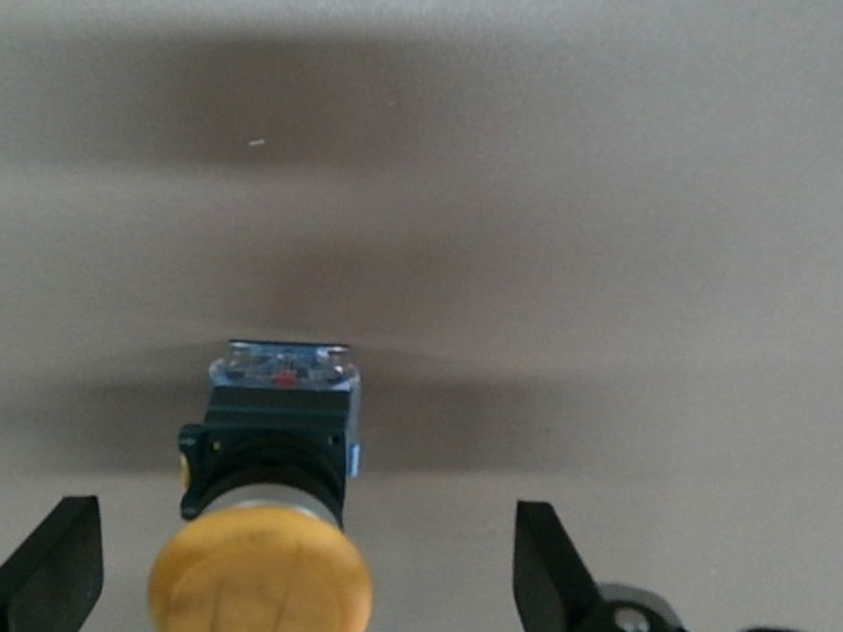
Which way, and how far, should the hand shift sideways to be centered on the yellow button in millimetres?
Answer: left by 6 mm
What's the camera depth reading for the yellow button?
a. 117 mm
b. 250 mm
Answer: a. 117 mm
